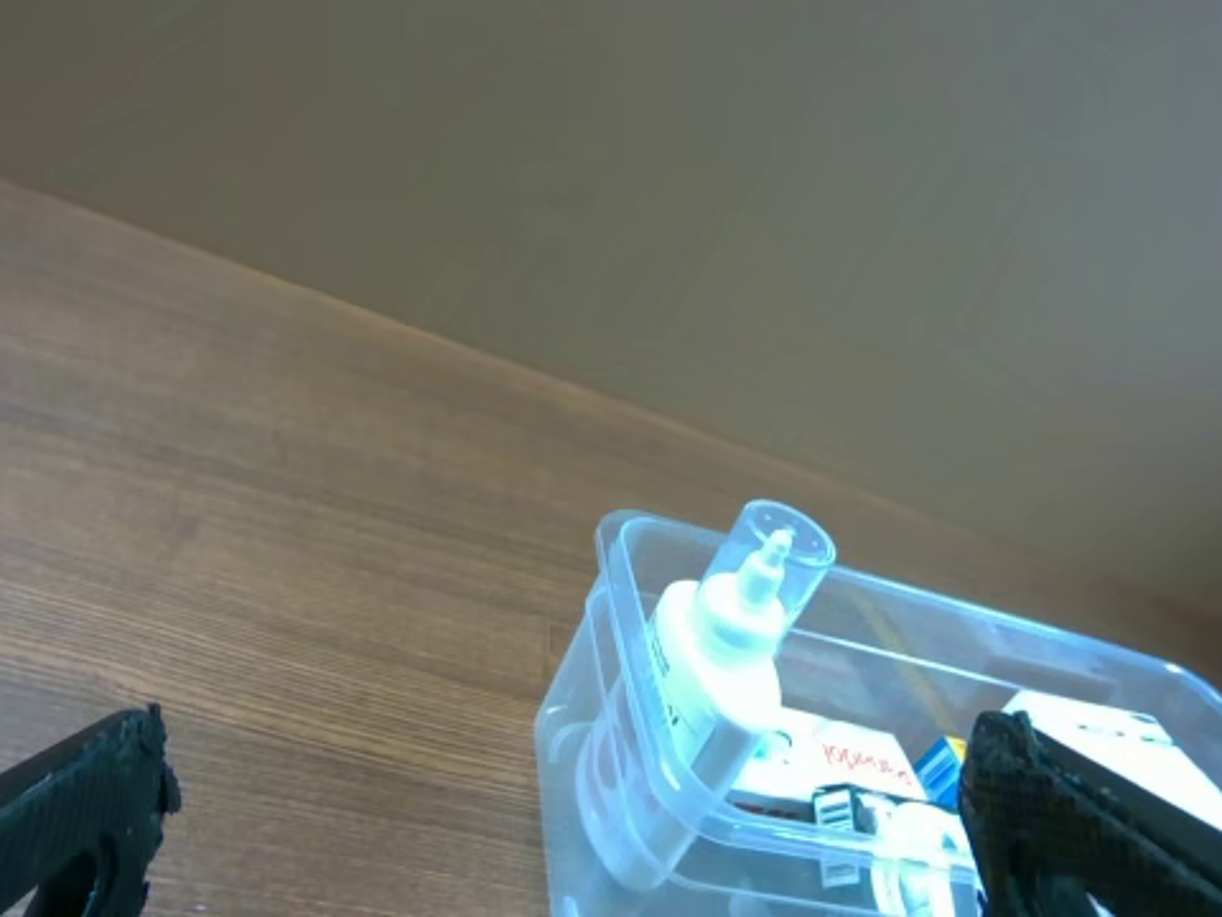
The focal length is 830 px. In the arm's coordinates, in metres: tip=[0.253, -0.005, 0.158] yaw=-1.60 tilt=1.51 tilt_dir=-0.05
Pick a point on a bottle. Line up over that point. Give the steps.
Bottle: pixel (734, 635)
Where the gripper would land: below the image
Error right in the image ≈ 0.079 m
Error up in the image ≈ 0.118 m
Image right, in the arm's axes = (cos(yaw), sin(yaw)) = (cos(-1.60), sin(-1.60)) = (-0.029, -1.000)
Image up, in the arm's axes = (-sin(yaw), cos(yaw)) = (1.000, -0.029)
Move = error right × image right + error up × image up = 0.079 × (-0.029, -1.000) + 0.118 × (1.000, -0.029) = (0.116, -0.082) m
Target = tip + move = (0.253, -0.005) + (0.116, -0.082) = (0.369, -0.087) m
Length of the move = √(0.116² + (-0.082)²) = 0.142 m
Lined up already (within 0.02 m)? 0.142 ≥ 0.02, so no
